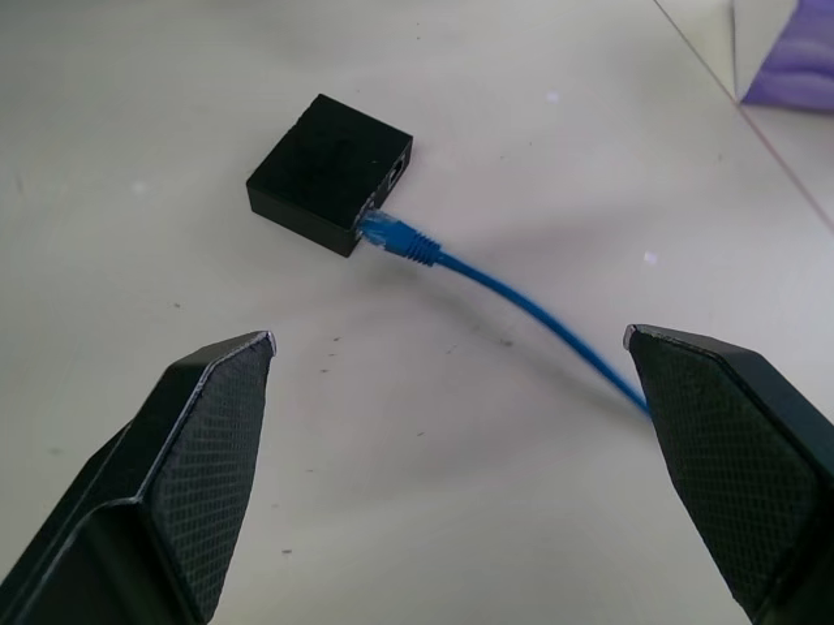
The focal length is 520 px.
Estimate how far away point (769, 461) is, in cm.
6.3
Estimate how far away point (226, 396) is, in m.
0.08
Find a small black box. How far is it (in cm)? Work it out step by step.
Pixel: (334, 168)
Endpoints: (281, 140), (381, 205)
Size in pixels = sqrt((381 - 281)^2 + (205 - 140)^2) = 119 px
Real size ≈ 4.4 cm
Distance from the camera = focal length * real size / size in pixels = 520 * 4.4 / 119 = 19.2 cm
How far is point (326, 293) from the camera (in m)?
0.18
